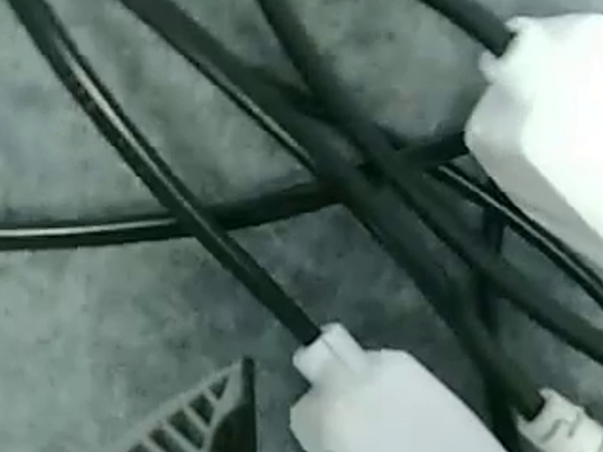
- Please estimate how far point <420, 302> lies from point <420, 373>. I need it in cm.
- They're about 2.5 cm apart.
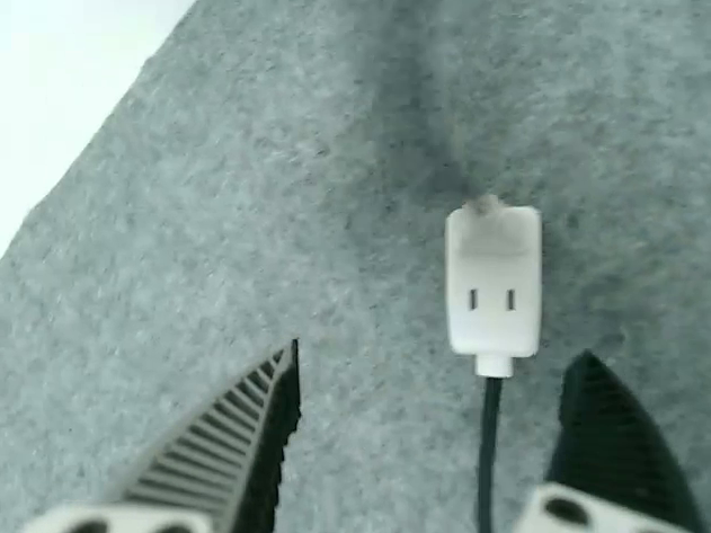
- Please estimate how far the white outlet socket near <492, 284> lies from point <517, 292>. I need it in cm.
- They're about 0.8 cm apart.
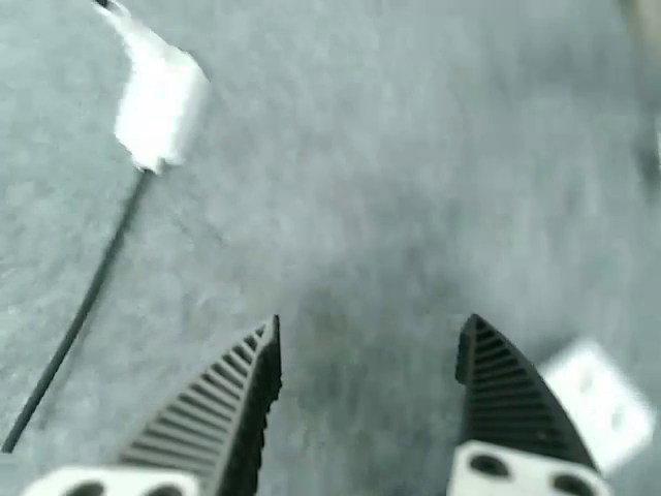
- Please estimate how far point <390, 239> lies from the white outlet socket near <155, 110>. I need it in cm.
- They're about 12.3 cm apart.
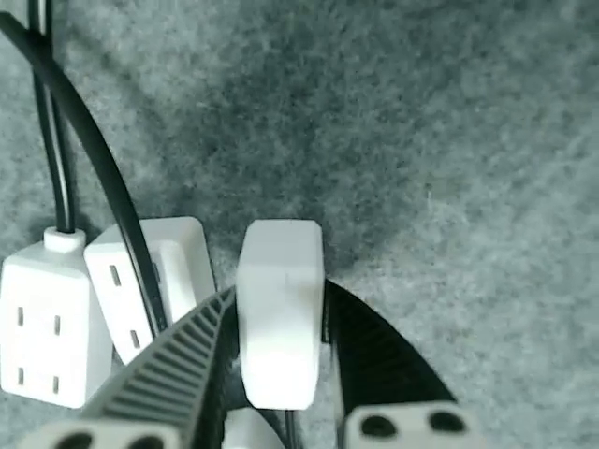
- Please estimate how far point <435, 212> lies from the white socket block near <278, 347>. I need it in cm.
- They're about 6.0 cm apart.
